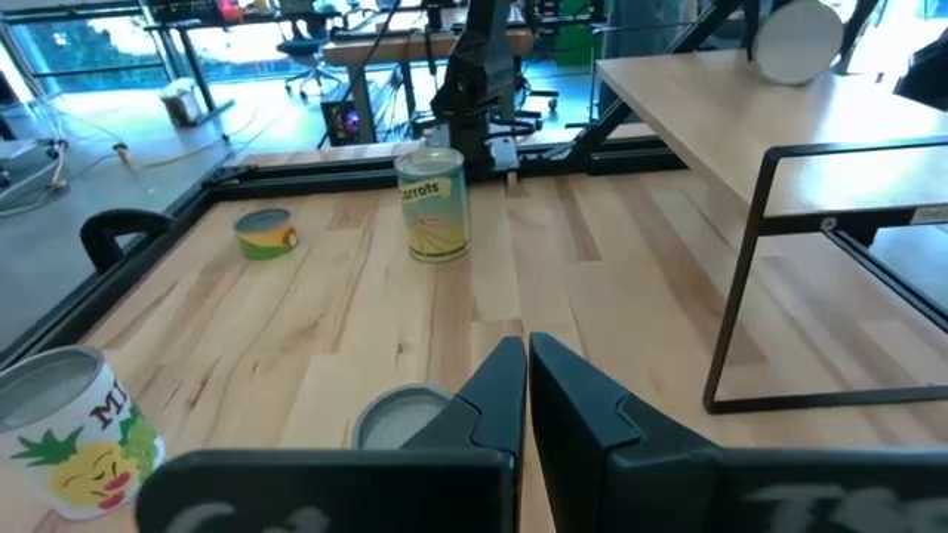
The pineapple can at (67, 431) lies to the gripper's left.
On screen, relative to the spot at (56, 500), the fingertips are higher.
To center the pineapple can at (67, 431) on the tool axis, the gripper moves 23.3 centimetres left and 11.4 centimetres down.
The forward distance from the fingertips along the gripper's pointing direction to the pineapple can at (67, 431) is 11.4 centimetres.
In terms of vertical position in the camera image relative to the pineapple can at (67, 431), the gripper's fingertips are further up.
